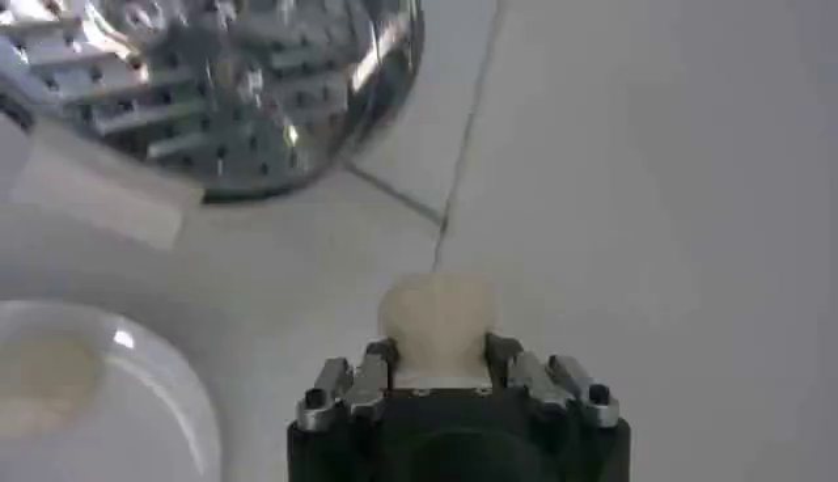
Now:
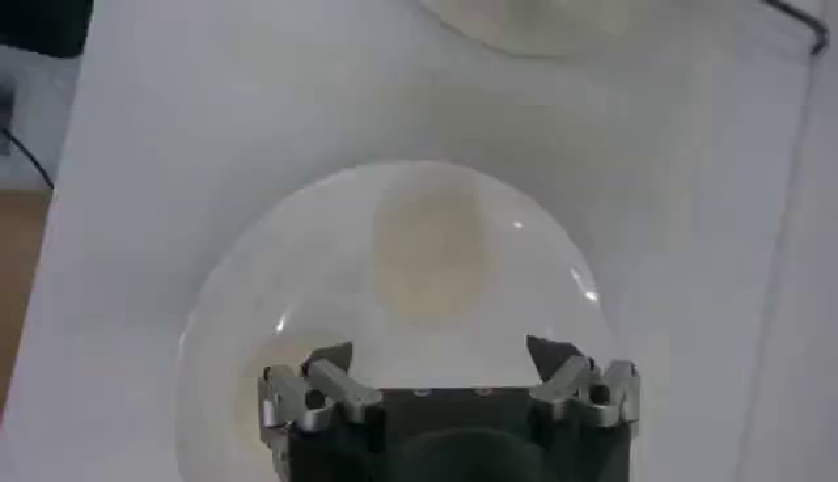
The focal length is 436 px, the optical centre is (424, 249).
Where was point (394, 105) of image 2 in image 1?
[15, 238]
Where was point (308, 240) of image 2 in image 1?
out of view
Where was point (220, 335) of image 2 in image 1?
out of view
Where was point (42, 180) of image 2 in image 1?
out of view
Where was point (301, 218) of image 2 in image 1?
out of view
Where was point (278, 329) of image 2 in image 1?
out of view
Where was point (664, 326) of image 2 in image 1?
[282, 426]
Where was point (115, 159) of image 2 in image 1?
out of view
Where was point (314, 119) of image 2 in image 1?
out of view
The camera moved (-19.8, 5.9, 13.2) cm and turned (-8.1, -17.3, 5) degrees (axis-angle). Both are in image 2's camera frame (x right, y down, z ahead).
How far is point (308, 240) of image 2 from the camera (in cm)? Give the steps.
Same point in image 1: out of view, so can't triangulate
Depth ≈ 28.1 cm
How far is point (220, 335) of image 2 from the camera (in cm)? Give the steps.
Same point in image 1: out of view, so can't triangulate
Depth ≈ 26.8 cm
